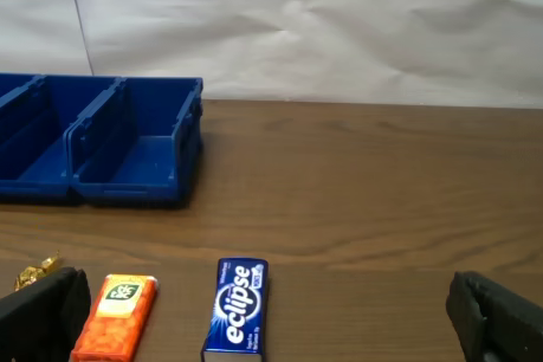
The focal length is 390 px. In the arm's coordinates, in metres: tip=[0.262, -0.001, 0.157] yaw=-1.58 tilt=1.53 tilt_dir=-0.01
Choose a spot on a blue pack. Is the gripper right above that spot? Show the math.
Blue pack: at (237, 309)
Where the gripper would land: below the picture
Gap right in the picture ≈ -0.023 m
Gap up in the picture ≈ 0.095 m
Picture right, in the arm's axes = (cos(yaw), sin(yaw)) = (cos(-1.58), sin(-1.58)) = (-0.009, -1.000)
Picture up, in the arm's axes = (-sin(yaw), cos(yaw)) = (1.000, -0.009)
Move = gap right × picture right + gap up × picture up = -0.023 × (-0.009, -1.000) + 0.095 × (1.000, -0.009) = (0.095, 0.022) m
Target = tip + move = (0.262, -0.001) + (0.095, 0.022) = (0.357, 0.021) m
Length of the move = √(0.095² + 0.022²) = 0.098 m
Lined up (within 0.02 m)? 0.098 ≥ 0.02, so no
